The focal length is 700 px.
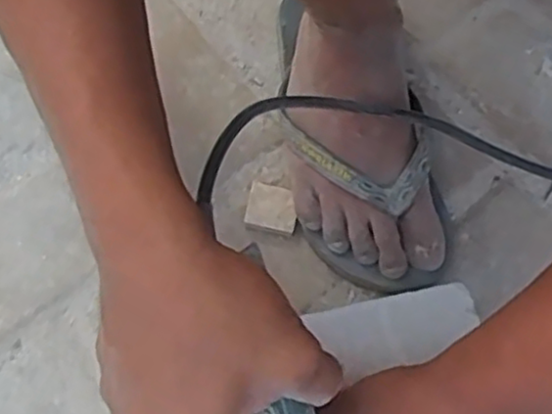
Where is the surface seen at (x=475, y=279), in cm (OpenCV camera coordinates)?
(13.9, 5.0, 49.9)

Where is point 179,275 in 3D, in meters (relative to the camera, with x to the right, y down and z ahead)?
(-0.036, 0.025, 0.262)

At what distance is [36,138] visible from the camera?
0.521m

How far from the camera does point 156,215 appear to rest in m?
0.260

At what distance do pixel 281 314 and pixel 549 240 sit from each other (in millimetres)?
303

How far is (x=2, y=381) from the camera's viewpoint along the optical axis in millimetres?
472

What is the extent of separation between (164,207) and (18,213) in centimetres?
28.1

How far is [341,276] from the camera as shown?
0.497 meters

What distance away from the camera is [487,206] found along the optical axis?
52.1 cm

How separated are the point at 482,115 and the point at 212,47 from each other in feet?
0.711

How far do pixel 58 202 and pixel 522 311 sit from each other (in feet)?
1.088

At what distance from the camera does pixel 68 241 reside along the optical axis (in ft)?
1.627

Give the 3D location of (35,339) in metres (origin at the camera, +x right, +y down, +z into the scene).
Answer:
(-0.166, 0.090, 0.481)

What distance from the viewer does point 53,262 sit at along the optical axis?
492 millimetres

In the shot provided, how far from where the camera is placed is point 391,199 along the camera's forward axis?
0.471 meters

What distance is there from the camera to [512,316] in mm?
312
